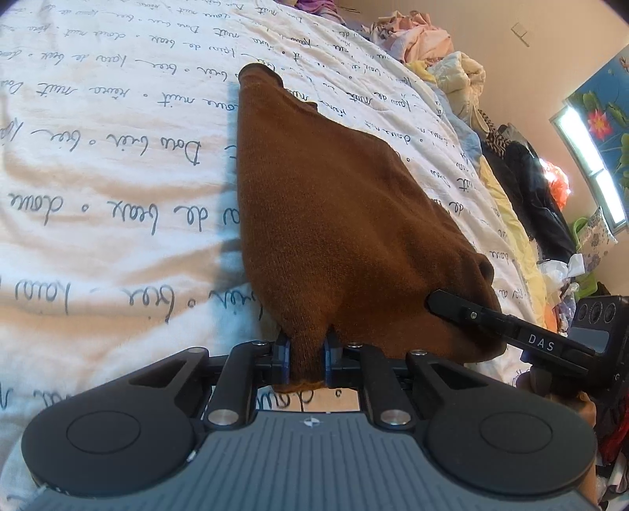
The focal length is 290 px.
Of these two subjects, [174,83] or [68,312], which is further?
[174,83]

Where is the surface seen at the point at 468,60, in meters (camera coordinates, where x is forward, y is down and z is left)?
(0.664, -0.652, -0.510)

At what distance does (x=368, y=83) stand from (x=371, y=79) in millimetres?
19

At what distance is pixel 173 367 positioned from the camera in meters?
0.08

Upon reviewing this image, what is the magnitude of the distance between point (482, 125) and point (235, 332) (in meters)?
0.90

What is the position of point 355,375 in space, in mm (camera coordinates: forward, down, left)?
(95, 38, -16)

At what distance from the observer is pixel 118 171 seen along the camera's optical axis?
167 mm

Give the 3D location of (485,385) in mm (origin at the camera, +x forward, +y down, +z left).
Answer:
(69, 35, -51)

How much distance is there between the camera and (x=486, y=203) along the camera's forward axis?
41.4 cm

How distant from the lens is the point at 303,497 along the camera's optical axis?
1.51 inches

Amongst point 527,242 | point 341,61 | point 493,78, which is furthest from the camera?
point 493,78

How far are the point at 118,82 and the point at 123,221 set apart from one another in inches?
6.46

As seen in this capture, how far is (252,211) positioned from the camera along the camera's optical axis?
17.2cm

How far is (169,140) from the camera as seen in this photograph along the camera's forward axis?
0.20m

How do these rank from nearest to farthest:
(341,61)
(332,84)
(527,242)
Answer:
(332,84) → (341,61) → (527,242)

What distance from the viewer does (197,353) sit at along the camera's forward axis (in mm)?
91

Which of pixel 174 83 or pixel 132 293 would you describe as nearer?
pixel 132 293

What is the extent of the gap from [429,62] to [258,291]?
103.0 centimetres

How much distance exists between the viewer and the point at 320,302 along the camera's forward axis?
0.15 meters

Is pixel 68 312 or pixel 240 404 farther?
pixel 68 312

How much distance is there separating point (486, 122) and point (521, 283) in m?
0.72

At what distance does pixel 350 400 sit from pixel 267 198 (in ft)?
0.46

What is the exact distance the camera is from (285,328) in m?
0.14
